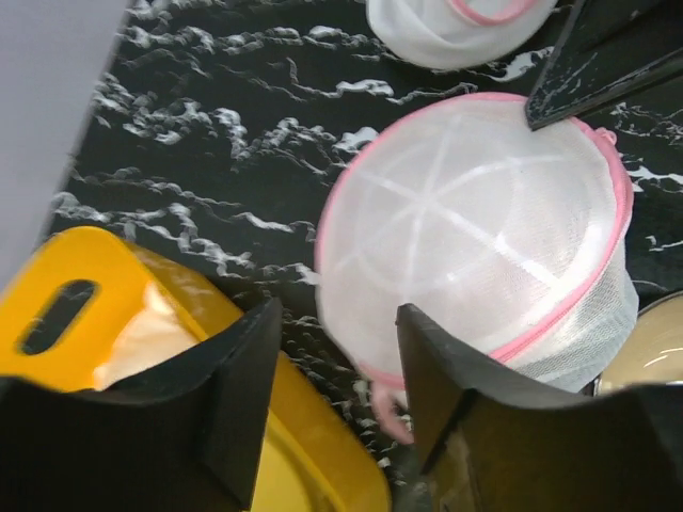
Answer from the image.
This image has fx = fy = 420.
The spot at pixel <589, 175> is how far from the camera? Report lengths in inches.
7.0

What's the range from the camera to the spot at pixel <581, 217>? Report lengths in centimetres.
17.3

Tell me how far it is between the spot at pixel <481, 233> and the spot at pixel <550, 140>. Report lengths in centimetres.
5.6

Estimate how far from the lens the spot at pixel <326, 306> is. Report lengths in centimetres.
24.6

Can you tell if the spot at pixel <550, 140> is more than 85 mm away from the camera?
Yes.

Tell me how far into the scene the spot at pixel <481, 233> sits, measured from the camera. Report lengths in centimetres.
19.1

